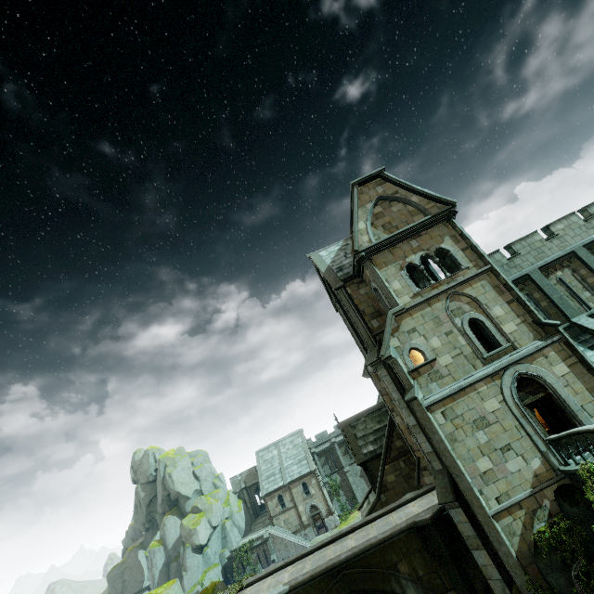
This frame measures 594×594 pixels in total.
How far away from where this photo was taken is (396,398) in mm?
16391

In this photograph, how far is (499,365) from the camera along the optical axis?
46.2 ft

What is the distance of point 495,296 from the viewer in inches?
614

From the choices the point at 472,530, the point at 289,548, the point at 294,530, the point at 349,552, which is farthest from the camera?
the point at 294,530

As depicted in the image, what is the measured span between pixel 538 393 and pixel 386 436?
11752 mm

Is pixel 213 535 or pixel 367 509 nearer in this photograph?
pixel 367 509

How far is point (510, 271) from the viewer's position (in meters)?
18.3

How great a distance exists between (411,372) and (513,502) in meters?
6.13

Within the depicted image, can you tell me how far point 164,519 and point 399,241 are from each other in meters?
52.1

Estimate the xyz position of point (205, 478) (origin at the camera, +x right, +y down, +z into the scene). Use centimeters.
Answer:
(-1470, 2917, 4775)

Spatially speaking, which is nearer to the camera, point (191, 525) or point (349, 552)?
point (349, 552)

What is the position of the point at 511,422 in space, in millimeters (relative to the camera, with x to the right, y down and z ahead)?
(9523, 5574, 13164)

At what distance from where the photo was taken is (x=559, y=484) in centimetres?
1210

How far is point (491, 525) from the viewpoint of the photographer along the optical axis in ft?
38.9

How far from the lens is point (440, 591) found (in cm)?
1321

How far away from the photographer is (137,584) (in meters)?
53.1

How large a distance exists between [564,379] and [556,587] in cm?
781

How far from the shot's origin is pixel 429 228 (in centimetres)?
1770

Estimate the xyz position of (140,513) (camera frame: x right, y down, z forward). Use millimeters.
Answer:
(-30837, 42732, 58562)

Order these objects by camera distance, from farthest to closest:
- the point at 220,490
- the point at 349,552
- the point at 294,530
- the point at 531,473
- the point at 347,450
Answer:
the point at 347,450 > the point at 220,490 > the point at 294,530 > the point at 349,552 > the point at 531,473

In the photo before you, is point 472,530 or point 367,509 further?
point 367,509

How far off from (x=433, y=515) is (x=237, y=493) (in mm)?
44091

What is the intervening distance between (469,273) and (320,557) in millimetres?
17448
